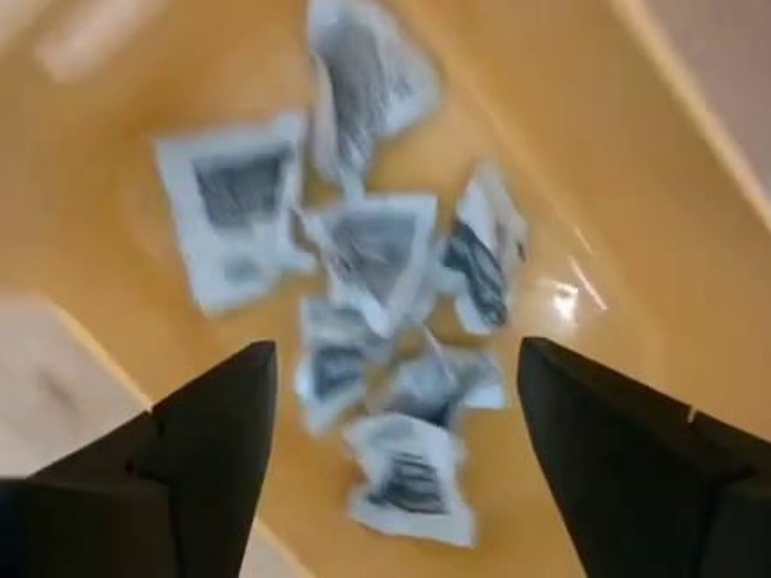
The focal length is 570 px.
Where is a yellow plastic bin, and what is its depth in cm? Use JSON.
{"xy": [151, 46], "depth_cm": 15.5}
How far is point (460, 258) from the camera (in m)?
0.182
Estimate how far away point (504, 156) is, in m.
0.181
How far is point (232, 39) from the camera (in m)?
0.174
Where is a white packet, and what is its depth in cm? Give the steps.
Pixel: (229, 168)
Edges: (228, 128), (261, 295)
Size in the image = sqrt((261 - 228)^2 + (295 - 128)^2) = 170 px
Real size: about 5.4 cm
Depth = focal length * real size / size in the image = 570 * 5.4 / 170 = 18.1 cm
